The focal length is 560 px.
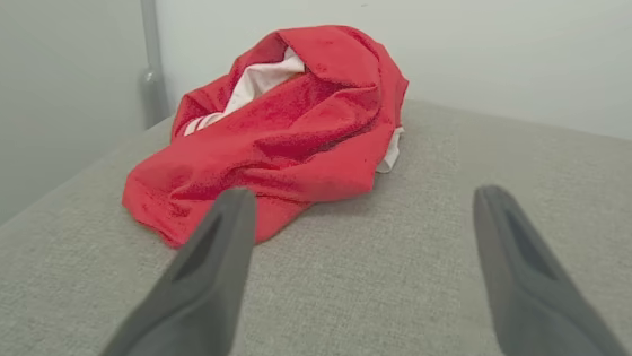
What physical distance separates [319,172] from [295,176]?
0.01 meters

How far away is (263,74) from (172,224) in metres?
0.14

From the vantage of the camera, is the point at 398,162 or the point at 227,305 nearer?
the point at 227,305

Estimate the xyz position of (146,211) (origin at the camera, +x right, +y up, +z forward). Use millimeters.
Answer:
(-103, -20, 350)

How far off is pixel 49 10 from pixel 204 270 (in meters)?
0.73

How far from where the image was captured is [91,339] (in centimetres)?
28.5

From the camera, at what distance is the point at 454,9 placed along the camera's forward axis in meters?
0.70

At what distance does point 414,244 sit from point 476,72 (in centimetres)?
46.5

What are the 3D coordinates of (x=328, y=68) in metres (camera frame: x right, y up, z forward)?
(0.009, 0.082, 0.409)

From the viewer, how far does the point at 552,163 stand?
1.396 feet

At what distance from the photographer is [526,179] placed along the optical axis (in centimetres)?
39.9

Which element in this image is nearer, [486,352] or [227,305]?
[227,305]

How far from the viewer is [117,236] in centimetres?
35.2

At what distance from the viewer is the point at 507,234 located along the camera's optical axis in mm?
87

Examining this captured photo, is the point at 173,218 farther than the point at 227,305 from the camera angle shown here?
Yes

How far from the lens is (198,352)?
0.08 m

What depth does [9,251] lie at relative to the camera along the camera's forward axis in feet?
1.17

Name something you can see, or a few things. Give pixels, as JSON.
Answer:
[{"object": "garment", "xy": [280, 124]}]
